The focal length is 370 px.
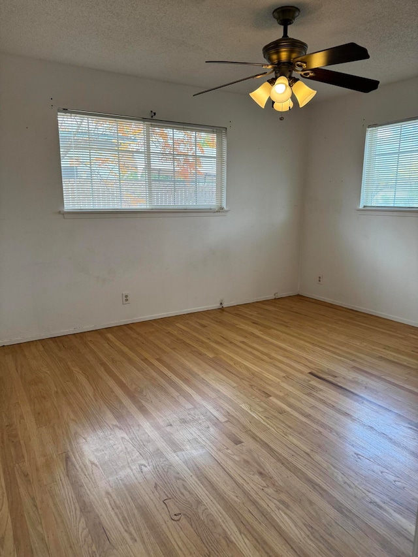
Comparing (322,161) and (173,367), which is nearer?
(173,367)

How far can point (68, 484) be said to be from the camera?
5.79ft

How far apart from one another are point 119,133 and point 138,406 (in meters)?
2.76

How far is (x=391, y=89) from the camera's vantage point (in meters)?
4.07

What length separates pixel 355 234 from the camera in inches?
184

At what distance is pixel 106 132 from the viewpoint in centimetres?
374

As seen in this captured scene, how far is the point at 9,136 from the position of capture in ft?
10.9

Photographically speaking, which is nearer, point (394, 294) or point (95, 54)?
point (95, 54)

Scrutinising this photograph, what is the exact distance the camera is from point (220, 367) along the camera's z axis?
307cm

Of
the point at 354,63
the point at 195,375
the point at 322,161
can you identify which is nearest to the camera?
the point at 195,375

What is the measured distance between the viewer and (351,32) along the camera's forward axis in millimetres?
2775

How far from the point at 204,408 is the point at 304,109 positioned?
4.34 meters

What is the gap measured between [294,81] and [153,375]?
236 cm

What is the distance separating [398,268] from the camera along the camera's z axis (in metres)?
4.26

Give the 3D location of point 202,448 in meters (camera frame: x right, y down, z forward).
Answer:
(-0.03, 0.94, 2.03)

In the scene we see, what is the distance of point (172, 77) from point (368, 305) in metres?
3.51

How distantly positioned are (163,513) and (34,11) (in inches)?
122

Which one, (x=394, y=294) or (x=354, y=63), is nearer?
(x=354, y=63)

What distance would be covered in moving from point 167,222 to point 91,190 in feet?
2.97

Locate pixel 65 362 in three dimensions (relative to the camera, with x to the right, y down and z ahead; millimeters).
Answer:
(-1236, 721, 3160)

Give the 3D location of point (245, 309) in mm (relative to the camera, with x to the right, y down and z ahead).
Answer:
(479, 407, 4762)

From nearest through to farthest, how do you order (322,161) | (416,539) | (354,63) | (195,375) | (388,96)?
1. (416,539)
2. (195,375)
3. (354,63)
4. (388,96)
5. (322,161)

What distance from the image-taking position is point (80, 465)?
190cm
